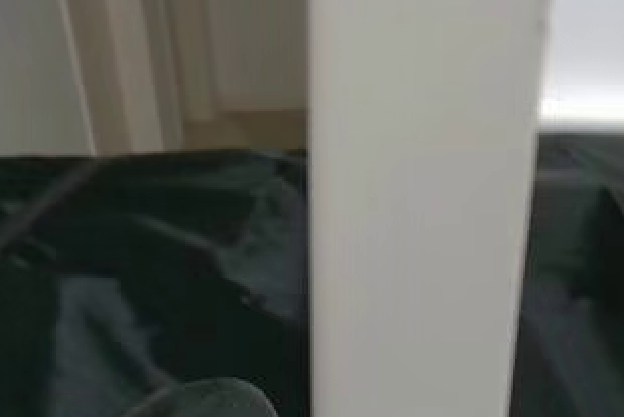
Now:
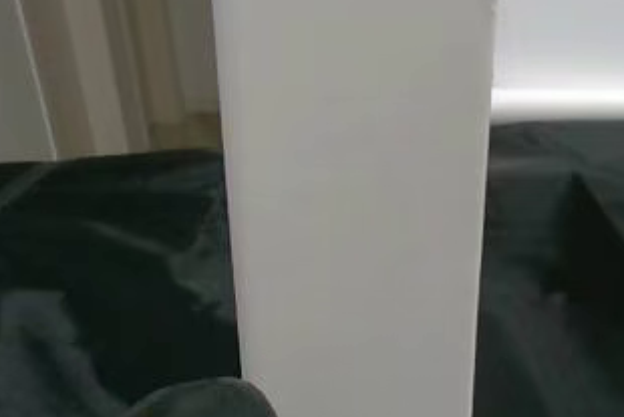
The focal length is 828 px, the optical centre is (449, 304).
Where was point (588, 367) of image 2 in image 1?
[612, 369]
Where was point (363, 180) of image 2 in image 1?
[429, 191]
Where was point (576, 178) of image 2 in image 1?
[605, 192]
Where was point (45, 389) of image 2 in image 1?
[106, 369]
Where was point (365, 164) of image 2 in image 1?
[432, 178]
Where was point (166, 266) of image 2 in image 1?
[214, 260]
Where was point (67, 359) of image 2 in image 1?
[125, 342]
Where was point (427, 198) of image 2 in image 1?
[483, 209]
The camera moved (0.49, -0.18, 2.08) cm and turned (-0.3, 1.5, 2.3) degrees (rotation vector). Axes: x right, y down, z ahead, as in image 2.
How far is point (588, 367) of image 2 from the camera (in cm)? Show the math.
In image 1: (612, 369)
Lens distortion: small
Without the rotation = (612, 369) rotated by (0.3, -1.5, -2.3) degrees = (592, 358)
Parallax in y = 358 - 367 = -9 px, too small to triangulate
Depth ≈ 28.6 cm
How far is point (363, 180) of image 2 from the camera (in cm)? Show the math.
In image 1: (429, 191)
Lens distortion: small
Without the rotation = (429, 191) rotated by (0.3, -1.5, -2.3) degrees = (403, 188)
Parallax in x = 403 - 363 = 40 px
Pixels from centre = 403 - 449 = -46 px
Depth = (focal length × move right - pixels from centre × move ahead) / parallax = (828 × 0.49 - (-46) × 2.08) / 40 = (405.72 - (-95.68)) / 40 = 501.4 / 40 = 12.5 cm
